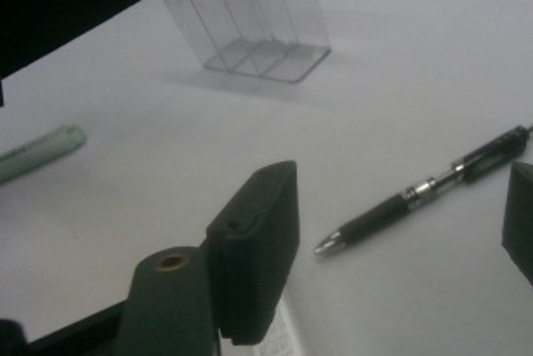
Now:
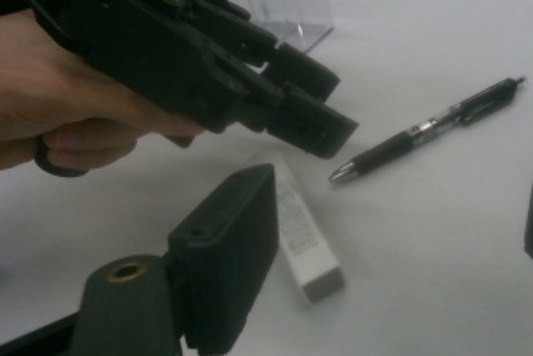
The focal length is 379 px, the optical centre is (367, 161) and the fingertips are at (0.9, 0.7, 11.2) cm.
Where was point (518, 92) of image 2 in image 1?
[530, 142]
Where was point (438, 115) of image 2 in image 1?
[437, 173]
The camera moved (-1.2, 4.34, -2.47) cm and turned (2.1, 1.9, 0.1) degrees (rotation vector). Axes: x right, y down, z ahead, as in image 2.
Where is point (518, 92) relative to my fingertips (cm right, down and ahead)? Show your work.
Same point in image 1: (530, 142)
Lens distortion: small
Corrected for the turn = (530, 142) rotated by (-2.1, -1.9, -0.1) degrees = (515, 156)
Disparity in y = 156 − 92 = 64 px
Pixels from centre = 156 − 161 = -5 px
Depth = (focal length × move down − pixels from centre × move ahead) / disparity = (379 × 4.34 − (-5) × (-2.47)) / 64 = (1644.86 − 12.35) / 64 = 1632.51 / 64 = 25.5 cm
Right of the camera = (x − centre x) × depth / focal length = (518 − 367) × 25.5 / 379 = 10.2 cm
Down from the camera = (y − centre y) × depth / focal length = (92 − 161) × 25.5 / 379 = -4.6 cm
From the fingertips = (right, down, depth) − fingertips = (10.2, -4.6, 25.5) − (0.9, 0.7, 11.2) = (9.3, -5.3, 14.3) cm
Between the fingers? no
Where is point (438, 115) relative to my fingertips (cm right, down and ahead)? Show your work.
Same point in image 1: (437, 173)
Lens distortion: small
Corrected for the turn = (437, 173) rotated by (-2.1, -1.9, -0.1) degrees = (424, 187)
Disparity in y = 187 − 115 = 72 px
Pixels from centre = 187 − 161 = 26 px
Depth = (focal length × move down − pixels from centre × move ahead) / disparity = (379 × 4.34 − 26 × (-2.47)) / 72 = (1644.86 − (-64.22)) / 72 = 1709.08 / 72 = 23.7 cm
Right of the camera = (x − centre x) × depth / focal length = (438 − 367) × 23.7 / 379 = 4.4 cm
Down from the camera = (y − centre y) × depth / focal length = (115 − 161) × 23.7 / 379 = -2.9 cm
From the fingertips = (right, down, depth) − fingertips = (4.4, -2.9, 23.7) − (0.9, 0.7, 11.2) = (3.5, -3.6, 12.5) cm
Between the fingers? no
